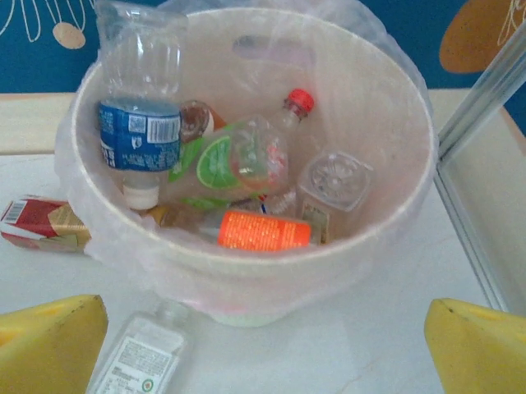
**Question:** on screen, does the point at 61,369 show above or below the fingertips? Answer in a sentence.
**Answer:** In the image, the point at 61,369 is below the fingertips.

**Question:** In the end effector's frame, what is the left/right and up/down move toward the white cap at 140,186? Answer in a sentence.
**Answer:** It's 10.5 cm to the left and 4.2 cm down.

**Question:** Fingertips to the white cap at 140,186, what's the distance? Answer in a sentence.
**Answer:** I estimate 20.8 cm.

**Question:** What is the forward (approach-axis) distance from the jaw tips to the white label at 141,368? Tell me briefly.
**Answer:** 16.3 cm forward.

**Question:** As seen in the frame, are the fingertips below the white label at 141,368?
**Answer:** No.

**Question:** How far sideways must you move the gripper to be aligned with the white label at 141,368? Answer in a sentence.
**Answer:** It comes to 13.7 cm to the left.

